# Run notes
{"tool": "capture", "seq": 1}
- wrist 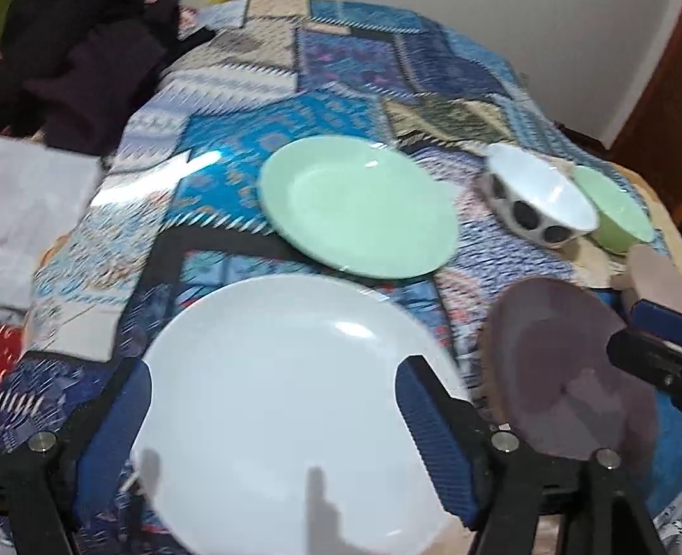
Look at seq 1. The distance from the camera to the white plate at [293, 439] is 20 cm.
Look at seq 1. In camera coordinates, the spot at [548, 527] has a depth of 18 cm.
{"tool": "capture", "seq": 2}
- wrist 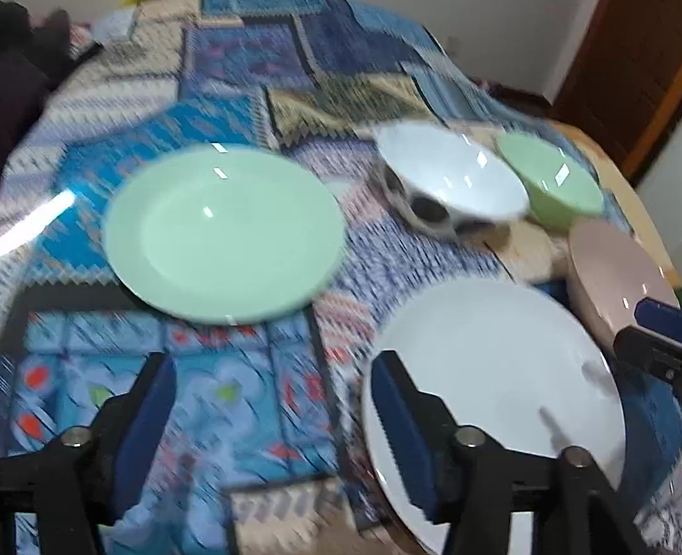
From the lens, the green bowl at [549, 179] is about 41 cm away.
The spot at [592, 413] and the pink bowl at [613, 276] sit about 16 cm from each other.
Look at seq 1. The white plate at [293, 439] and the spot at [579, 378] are 22 cm apart.
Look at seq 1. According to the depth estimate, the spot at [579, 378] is 26 cm from the camera.
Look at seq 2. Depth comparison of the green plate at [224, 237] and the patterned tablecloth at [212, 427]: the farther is the green plate.
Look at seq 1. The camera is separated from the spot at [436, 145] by 41 cm.
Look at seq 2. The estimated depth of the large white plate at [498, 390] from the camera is 23 cm.
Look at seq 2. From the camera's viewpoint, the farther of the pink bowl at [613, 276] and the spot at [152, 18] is the spot at [152, 18].
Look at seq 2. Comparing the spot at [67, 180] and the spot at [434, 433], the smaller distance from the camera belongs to the spot at [434, 433].
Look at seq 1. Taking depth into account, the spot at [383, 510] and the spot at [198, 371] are 13 cm apart.
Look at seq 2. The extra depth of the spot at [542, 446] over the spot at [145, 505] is 5 cm.
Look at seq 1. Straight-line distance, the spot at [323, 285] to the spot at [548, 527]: 22 cm.
